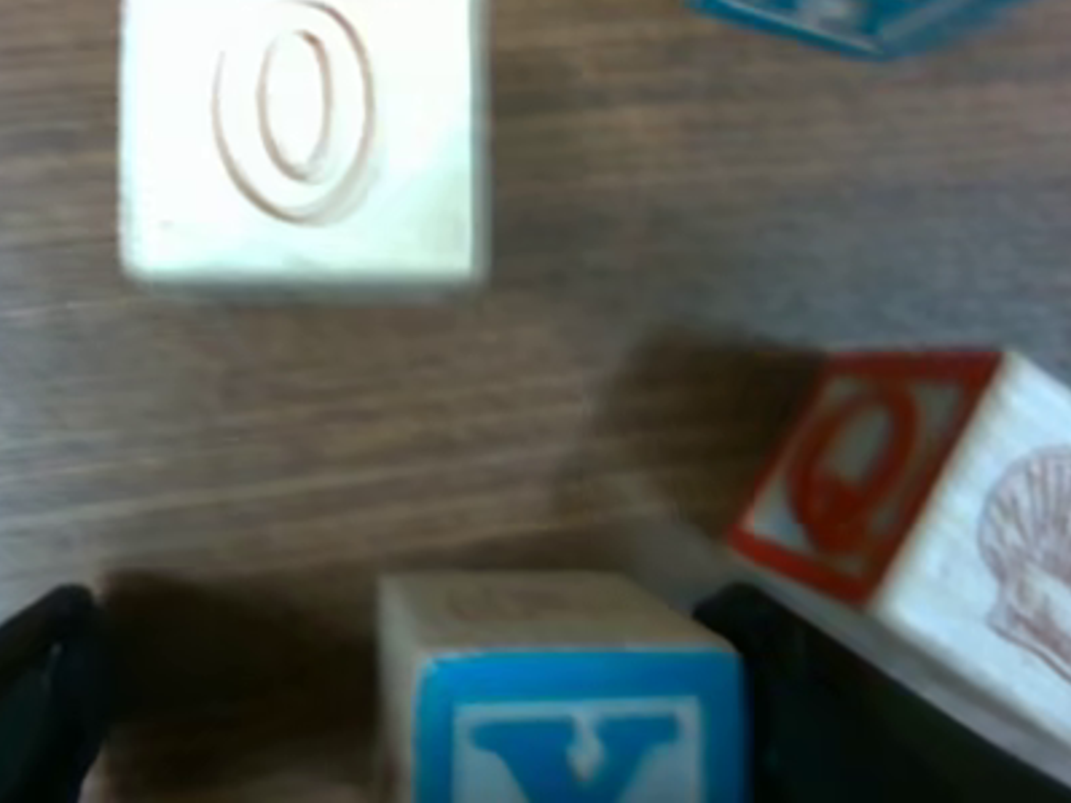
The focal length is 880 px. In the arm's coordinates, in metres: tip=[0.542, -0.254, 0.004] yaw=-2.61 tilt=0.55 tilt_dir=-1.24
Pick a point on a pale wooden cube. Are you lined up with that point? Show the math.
Pale wooden cube: pixel (307, 41)
Where the gripper would land: (403, 630)
Offset right in the picture ≈ -0.012 m
Offset up in the picture ≈ 0.059 m
Picture right, in the arm's axes = (cos(yaw), sin(yaw)) = (cos(-2.61), sin(-2.61)) = (-0.862, -0.507)
Picture up, in the arm's axes = (-sin(yaw), cos(yaw)) = (0.507, -0.862)
Move = offset right * picture right + offset up * picture up = -0.012 * (-0.862, -0.507) + 0.059 * (0.507, -0.862) = (0.040, -0.045) m
Goal = tip + move = (0.542, -0.254) + (0.040, -0.045) = (0.582, -0.299) m
Length of the move = sqrt(0.040^2 + (-0.045)^2) = 0.060 m
Lined up (within 0.02 m)? 0.060 >= 0.02, so no
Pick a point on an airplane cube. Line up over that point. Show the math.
Airplane cube: pixel (562, 686)
Where the gripper would land: (403, 630)
Offset right in the picture ≈ 0.012 m
Offset up in the picture ≈ 0.000 m
Picture right, in the arm's axes = (cos(yaw), sin(yaw)) = (cos(-2.61), sin(-2.61)) = (-0.862, -0.507)
Picture up, in the arm's axes = (-sin(yaw), cos(yaw)) = (0.507, -0.862)
Move = offset right * picture right + offset up * picture up = 0.012 * (-0.862, -0.507) + 0.000 * (0.507, -0.862) = (-0.010, -0.006) m
Goal = tip + move = (0.542, -0.254) + (-0.010, -0.006) = (0.532, -0.260) m
Length of the move = sqrt((-0.010)^2 + (-0.006)^2) = 0.012 m
Lined up before moving (within 0.02 m)? 0.012 < 0.02, so yes
